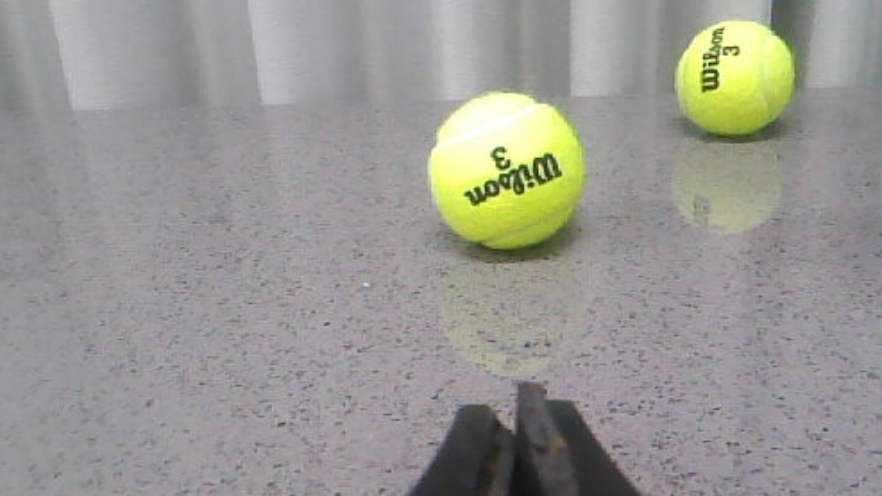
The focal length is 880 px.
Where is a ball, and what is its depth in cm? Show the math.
Position in the image: (734, 81)
Edges: (675, 77), (793, 77)
Size in pixels = 793 - 675 = 118 px
Real size: about 6.6 cm
Distance = focal length * real size / size in pixels = 880 * 6.6 / 118 = 49.2 cm
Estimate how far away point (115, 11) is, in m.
0.627
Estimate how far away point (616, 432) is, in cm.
25.8
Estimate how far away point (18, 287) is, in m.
0.372
